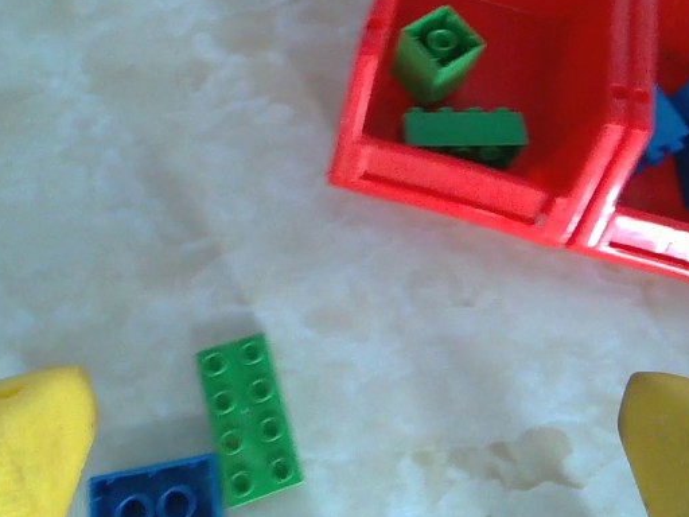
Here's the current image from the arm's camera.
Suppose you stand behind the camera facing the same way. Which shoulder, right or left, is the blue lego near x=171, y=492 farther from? right
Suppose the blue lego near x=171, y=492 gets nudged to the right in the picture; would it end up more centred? yes
